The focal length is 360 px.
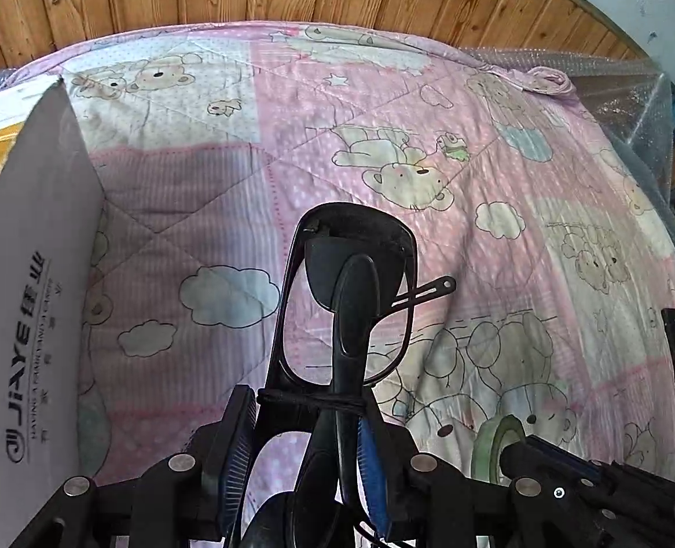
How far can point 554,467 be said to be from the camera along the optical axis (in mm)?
122

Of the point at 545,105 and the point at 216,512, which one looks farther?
the point at 545,105

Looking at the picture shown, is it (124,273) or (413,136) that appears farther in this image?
(413,136)

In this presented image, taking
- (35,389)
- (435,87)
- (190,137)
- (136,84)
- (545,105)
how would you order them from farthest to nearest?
(545,105) → (435,87) → (136,84) → (190,137) → (35,389)

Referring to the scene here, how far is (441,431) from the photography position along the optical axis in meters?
0.217

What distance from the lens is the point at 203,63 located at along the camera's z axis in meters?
0.352

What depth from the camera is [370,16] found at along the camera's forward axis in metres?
0.421

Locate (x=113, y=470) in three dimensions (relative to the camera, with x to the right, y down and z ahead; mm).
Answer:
(-133, 117, 158)

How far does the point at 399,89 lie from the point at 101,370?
0.427 metres

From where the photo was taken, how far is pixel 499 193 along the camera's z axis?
34.5cm

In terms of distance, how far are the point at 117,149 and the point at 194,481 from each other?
307 millimetres

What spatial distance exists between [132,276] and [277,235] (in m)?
0.109

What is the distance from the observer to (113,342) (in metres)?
0.194

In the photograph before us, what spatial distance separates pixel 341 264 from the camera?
4.84 inches

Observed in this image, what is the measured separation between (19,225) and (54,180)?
1.82 inches

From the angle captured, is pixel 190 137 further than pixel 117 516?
Yes

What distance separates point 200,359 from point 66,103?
188 mm

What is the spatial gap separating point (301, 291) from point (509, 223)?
0.735 ft

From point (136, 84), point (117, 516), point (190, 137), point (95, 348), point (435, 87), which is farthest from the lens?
point (435, 87)

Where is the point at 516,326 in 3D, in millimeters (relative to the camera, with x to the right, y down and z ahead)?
(152, 41, 271)

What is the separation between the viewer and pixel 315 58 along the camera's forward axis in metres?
0.395

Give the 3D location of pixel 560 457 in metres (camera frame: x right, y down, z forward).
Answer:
(0.112, 0.085, 0.131)

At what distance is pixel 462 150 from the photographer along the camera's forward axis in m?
0.364
